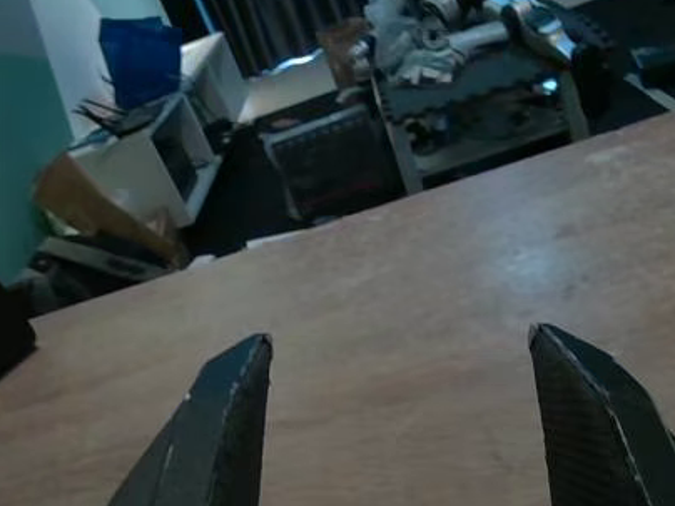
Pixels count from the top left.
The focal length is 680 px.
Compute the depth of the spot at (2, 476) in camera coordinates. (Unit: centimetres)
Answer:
40.1 centimetres
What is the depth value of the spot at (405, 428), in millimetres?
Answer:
310 millimetres
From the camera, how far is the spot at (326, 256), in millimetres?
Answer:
476 millimetres
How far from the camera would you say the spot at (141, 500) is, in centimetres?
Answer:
7.2 centimetres
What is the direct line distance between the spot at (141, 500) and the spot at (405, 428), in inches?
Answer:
9.8 inches
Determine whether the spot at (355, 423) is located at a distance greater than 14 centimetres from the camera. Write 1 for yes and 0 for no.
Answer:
1
